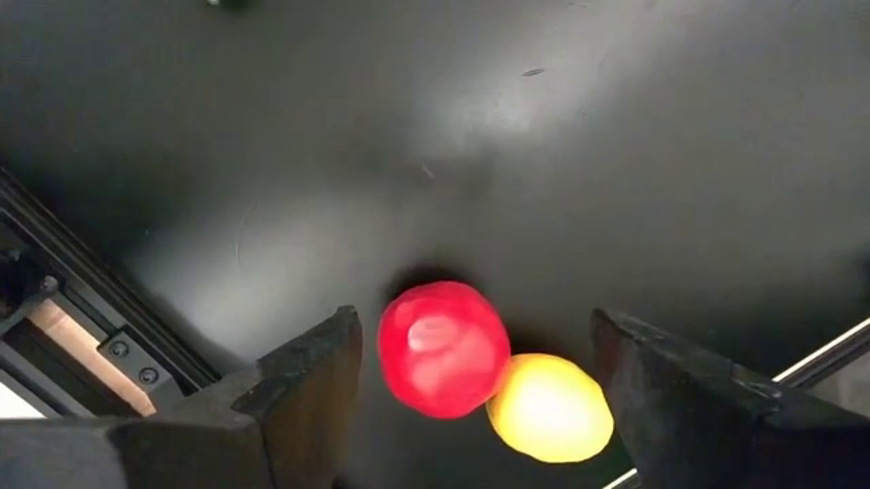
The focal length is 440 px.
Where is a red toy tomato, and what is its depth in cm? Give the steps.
Pixel: (442, 334)
Edges: (428, 284), (460, 416)
Size in pixels = √((460 - 428)² + (416 - 284)²) = 136 px
Real size ≈ 6.8 cm
Depth = focal length · real size / size in pixels = 440 · 6.8 / 136 = 22.0 cm
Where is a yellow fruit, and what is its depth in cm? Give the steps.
Pixel: (551, 419)
Edges: (530, 455), (577, 367)
Size in pixels = √((577 - 530)² + (455 - 367)²) = 100 px
Real size ≈ 5.5 cm
Depth = focal length · real size / size in pixels = 440 · 5.5 / 100 = 24.2 cm
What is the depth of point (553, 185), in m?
0.25
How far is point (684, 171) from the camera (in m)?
0.25
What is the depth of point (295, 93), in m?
0.22
